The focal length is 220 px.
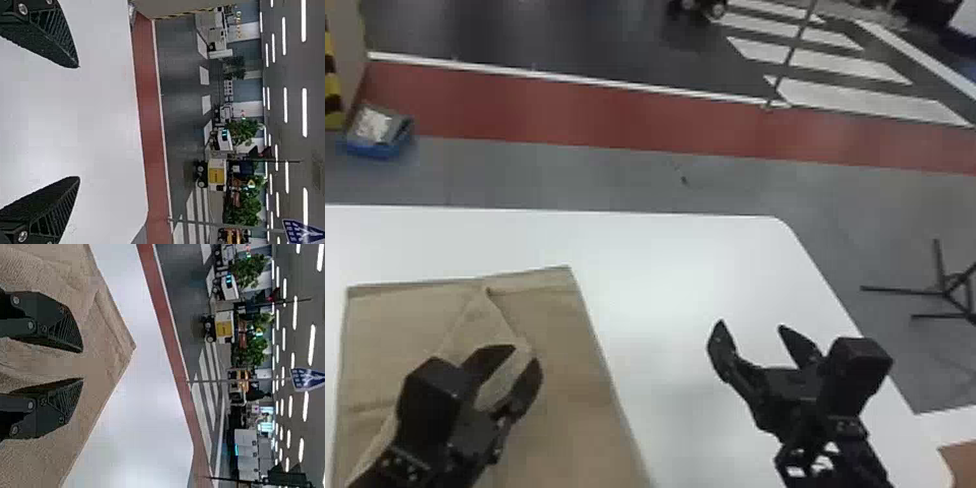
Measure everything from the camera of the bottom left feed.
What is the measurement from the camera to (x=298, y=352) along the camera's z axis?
809.5 cm

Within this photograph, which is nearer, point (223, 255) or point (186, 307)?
point (186, 307)

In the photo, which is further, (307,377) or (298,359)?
(298,359)

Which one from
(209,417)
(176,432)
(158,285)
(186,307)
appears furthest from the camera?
(209,417)

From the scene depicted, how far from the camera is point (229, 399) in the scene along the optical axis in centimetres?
889.8

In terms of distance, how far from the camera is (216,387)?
6788mm

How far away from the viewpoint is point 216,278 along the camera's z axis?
7672mm

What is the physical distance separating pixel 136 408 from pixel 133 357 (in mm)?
104

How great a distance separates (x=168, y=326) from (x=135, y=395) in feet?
9.092

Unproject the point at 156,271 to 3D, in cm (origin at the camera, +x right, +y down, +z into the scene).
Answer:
(-7.6, -123.2, 287.1)

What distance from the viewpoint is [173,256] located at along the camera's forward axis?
140.33 inches

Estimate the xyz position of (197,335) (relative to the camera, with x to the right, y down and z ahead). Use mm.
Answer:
(755, -672, 4793)

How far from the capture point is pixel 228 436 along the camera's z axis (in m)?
8.520

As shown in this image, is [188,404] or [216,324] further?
[216,324]

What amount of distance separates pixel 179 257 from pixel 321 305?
12.689 ft

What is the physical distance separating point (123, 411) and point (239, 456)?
909.9cm

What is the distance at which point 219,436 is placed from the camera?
678.0cm

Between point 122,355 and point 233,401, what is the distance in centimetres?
891.3

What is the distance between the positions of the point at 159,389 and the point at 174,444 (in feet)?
0.618

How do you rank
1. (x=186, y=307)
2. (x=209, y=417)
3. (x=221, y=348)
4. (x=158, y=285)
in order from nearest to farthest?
1. (x=158, y=285)
2. (x=186, y=307)
3. (x=209, y=417)
4. (x=221, y=348)

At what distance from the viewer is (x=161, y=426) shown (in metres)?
0.562

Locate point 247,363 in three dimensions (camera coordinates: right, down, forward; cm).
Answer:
(395.5, -11.8, 1036.2)

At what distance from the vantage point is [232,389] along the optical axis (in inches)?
332.38
